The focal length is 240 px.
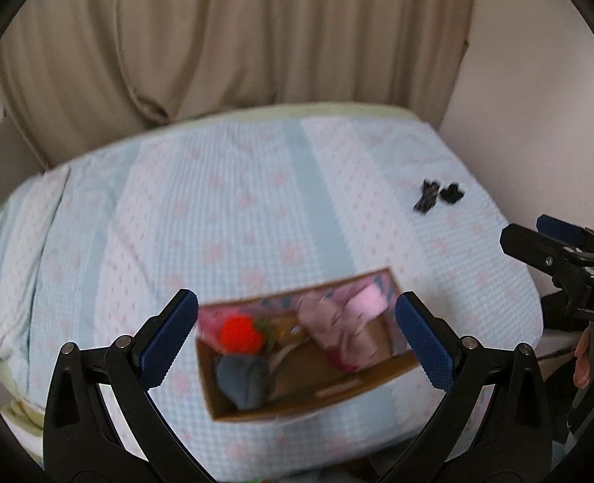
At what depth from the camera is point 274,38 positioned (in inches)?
21.18

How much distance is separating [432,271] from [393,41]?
31.51 inches

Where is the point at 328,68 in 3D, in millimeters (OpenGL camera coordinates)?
(115, 620, -675)

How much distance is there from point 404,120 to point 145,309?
1.112 meters

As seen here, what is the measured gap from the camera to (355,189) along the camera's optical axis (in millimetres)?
598

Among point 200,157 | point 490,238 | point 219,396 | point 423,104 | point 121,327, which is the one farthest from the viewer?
point 423,104

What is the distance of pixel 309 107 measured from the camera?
783 millimetres

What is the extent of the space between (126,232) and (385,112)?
102.4 cm

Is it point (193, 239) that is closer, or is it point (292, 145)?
point (193, 239)

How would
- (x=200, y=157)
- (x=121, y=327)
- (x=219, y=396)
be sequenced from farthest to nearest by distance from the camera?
(x=200, y=157) → (x=121, y=327) → (x=219, y=396)

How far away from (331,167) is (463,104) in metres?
0.746

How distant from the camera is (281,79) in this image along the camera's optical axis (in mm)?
701

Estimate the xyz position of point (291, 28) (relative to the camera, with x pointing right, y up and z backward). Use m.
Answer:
(-0.016, 0.694, -0.529)

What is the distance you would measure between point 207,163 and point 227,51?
0.379 m

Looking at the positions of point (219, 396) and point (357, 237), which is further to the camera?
point (357, 237)

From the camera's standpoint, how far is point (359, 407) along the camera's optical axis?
0.326 meters

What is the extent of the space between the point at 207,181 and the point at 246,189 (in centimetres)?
12.1

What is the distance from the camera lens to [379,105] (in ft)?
2.671

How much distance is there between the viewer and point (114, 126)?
59.4 centimetres

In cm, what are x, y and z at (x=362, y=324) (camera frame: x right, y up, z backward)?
(10.4, -13.2, -34.8)

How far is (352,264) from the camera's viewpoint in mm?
486

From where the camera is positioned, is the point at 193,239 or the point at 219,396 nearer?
the point at 219,396

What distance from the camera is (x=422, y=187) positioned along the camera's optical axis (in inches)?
24.09
